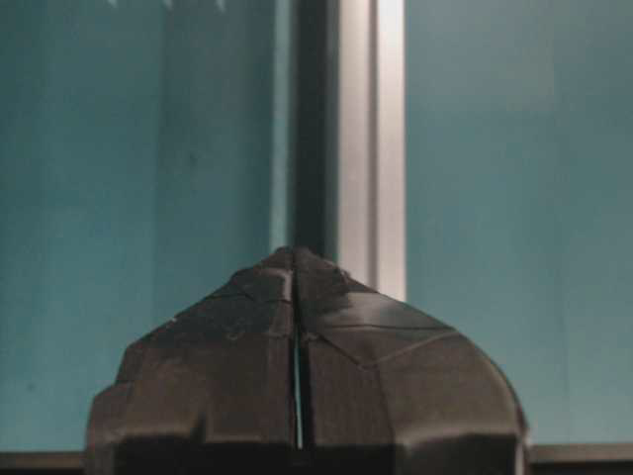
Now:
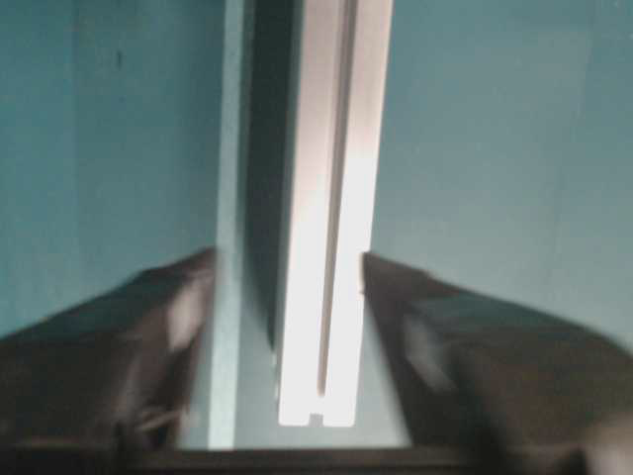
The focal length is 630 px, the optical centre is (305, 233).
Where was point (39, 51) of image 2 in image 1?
[127, 151]
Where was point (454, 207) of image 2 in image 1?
[470, 260]
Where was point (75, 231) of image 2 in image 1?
[148, 295]
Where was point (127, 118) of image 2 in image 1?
[194, 198]
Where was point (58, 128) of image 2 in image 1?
[139, 209]
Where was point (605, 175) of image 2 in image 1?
[592, 227]
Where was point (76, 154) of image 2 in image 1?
[152, 230]
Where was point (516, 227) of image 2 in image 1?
[526, 275]
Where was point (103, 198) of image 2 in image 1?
[173, 266]
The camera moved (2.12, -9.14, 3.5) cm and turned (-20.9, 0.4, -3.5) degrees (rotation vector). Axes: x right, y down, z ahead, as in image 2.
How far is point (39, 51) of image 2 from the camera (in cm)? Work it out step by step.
In image 1: (127, 151)
Lens distortion: small
Without the rotation = (127, 151) rotated by (20.9, -0.4, 3.5) degrees = (112, -120)
Parallax in y = -120 − 51 = -171 px
Pixels from centre = -120 − 233 = -353 px
Depth = (focal length × move down − pixels from centre × move ahead) / parallax = (630 × (-9.14) − (-353) × 3.5) / (-171) = (-5758.2 − (-1235.5)) / (-171) = -4522.7 / (-171) = 26.4 cm
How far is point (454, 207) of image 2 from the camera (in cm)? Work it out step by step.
In image 1: (470, 260)
Lens distortion: small
Without the rotation = (470, 260) rotated by (20.9, -0.4, 3.5) degrees = (479, 34)
Parallax in y = 34 − 207 = -173 px
Pixels from centre = 34 − 233 = -199 px
Depth = (focal length × move down − pixels from centre × move ahead) / parallax = (630 × (-9.14) − (-199) × 3.5) / (-173) = (-5758.2 − (-696.5)) / (-173) = -5061.7 / (-173) = 29.3 cm
